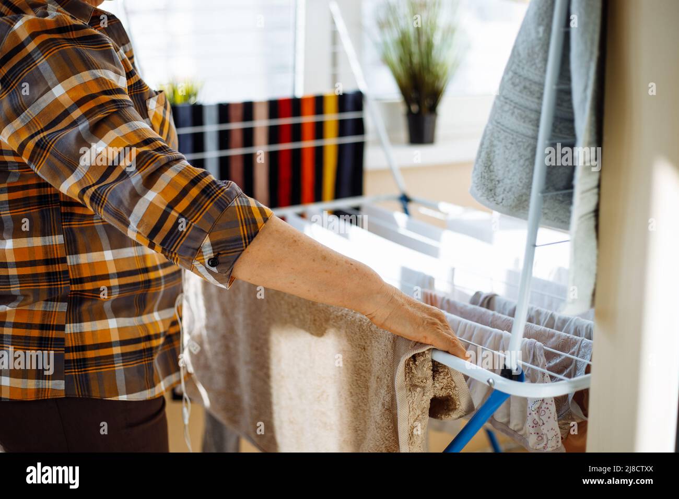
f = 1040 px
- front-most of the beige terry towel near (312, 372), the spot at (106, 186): The spot at (106, 186)
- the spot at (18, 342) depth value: 1.33 m
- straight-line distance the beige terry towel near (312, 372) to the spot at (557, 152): 0.51 m
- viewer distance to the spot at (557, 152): 1.27 m
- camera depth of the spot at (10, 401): 1.35 m
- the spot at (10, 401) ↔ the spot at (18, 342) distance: 0.08 m
